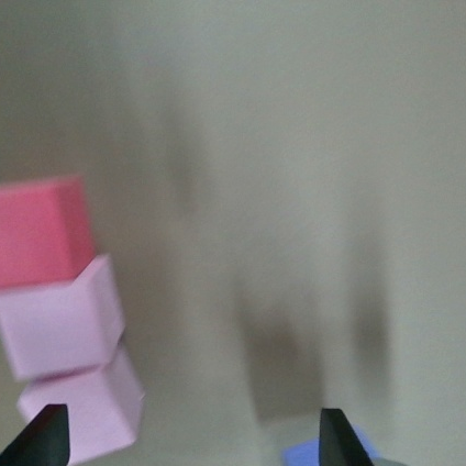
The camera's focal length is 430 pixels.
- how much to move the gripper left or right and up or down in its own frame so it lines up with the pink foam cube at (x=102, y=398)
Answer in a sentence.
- It's 7.0 centimeters left and 3.5 centimeters down in the gripper's frame.
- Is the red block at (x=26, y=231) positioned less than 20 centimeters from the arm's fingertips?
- Yes
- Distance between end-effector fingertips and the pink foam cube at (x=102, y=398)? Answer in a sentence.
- The gap is 14.1 centimeters.
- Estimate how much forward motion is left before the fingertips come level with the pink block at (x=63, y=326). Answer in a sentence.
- The pink block at (x=63, y=326) is 10.5 centimeters ahead.
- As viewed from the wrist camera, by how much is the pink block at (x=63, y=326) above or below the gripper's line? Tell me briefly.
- Around 1.6 centimeters up, I think.
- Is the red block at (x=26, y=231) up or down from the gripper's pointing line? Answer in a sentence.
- In the end effector's frame, the vertical direction toward the red block at (x=26, y=231) is up.
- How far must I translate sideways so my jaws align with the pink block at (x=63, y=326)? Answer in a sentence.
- It comes to 9.0 centimeters left.
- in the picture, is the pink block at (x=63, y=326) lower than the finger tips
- No.
